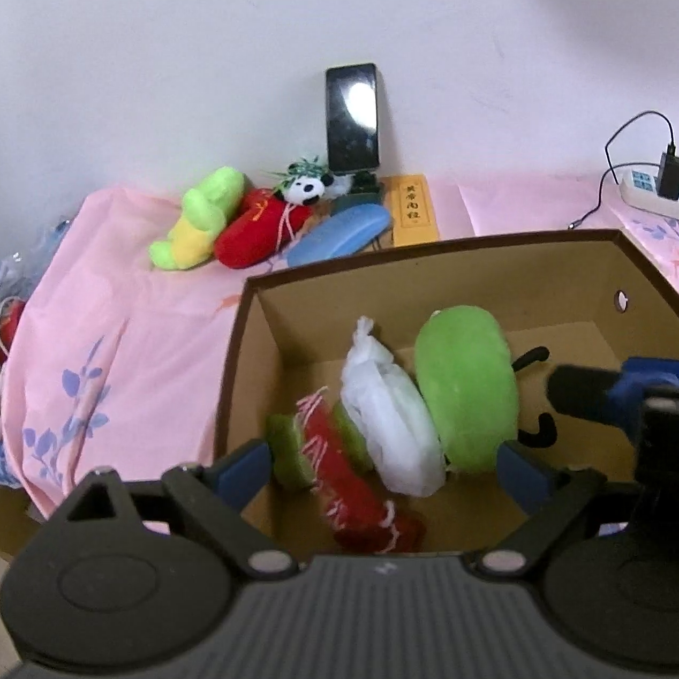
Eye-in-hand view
Q: To slide the green plush at column 464, row 372 horizontally in the image until it touches the red plush at column 270, row 223, which way does the green plush at column 464, row 372 move, left or right?
A: Left.
Q: A time-of-flight sensor at the camera times light round trips. Which gives the shorter round trip: the green plush at column 464, row 372 or the red plush at column 270, row 223?
A: The green plush.
Q: Suppose the green plush at column 464, row 372 moved straight down the image without any sideways drift. Would it end up in the right half of the frame?
A: Yes.
Q: To group a napkin with the brown cardboard box at column 550, row 287, which side of the photo, left or right, should it be placed on?
A: Right.
